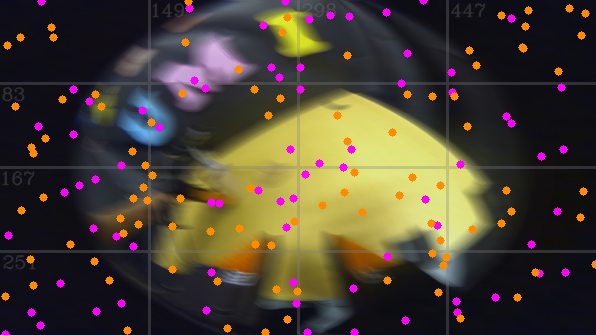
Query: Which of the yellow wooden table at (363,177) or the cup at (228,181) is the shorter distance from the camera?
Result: The closer one is the yellow wooden table.
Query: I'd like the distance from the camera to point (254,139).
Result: It's about 25.4 inches away.
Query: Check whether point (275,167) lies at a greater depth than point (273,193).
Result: Yes
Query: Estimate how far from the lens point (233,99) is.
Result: The depth is 21.0 inches.
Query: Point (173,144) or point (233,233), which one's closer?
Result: Looks like point (233,233).
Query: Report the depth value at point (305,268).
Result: It's roughly 7.2 inches from the lens.
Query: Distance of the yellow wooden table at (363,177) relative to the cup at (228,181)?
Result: ~13.4 inches
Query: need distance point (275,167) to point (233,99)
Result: Close to 16.7 inches.
